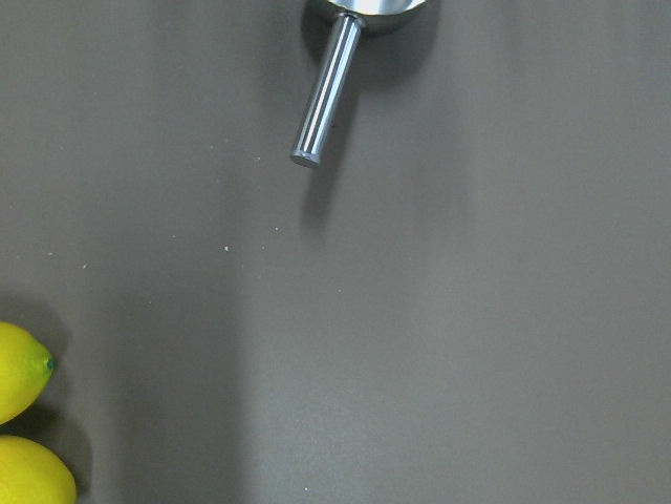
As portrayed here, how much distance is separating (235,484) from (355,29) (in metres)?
0.309

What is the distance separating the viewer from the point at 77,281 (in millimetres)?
333

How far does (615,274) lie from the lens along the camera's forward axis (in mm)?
343

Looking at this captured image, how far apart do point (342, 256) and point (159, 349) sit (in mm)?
141

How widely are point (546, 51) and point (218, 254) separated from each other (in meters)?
0.271

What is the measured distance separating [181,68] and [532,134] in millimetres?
249

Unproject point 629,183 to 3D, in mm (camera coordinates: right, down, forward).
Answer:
(208, -48, 343)

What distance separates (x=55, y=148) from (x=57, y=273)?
0.281ft

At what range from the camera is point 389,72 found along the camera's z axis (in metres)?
0.339

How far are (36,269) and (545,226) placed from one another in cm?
35.5

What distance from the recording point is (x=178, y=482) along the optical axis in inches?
13.14

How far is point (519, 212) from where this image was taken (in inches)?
13.42

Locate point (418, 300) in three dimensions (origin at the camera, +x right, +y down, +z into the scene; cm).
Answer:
(5.7, 3.5, 33.9)

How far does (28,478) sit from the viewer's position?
0.925 feet

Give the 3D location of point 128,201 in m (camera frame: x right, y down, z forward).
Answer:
(-0.143, -0.034, 0.334)

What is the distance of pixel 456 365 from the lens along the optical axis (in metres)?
0.339

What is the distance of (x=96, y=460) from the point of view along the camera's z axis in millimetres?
332

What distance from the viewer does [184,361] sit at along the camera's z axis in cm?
33.4
